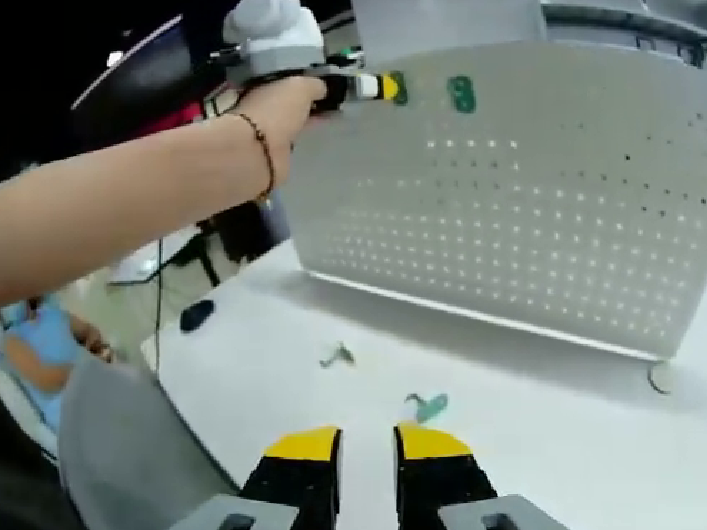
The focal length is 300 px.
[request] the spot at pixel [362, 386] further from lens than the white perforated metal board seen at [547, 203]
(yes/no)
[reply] yes
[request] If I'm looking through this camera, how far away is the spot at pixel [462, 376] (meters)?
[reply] 0.343 meters
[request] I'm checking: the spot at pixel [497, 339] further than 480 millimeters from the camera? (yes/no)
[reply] no
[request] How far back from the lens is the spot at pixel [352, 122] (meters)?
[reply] 0.395 meters
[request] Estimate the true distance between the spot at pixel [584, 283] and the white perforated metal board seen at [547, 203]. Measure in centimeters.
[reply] 11.1 centimeters
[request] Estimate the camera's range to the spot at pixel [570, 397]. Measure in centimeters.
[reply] 26.2 centimeters
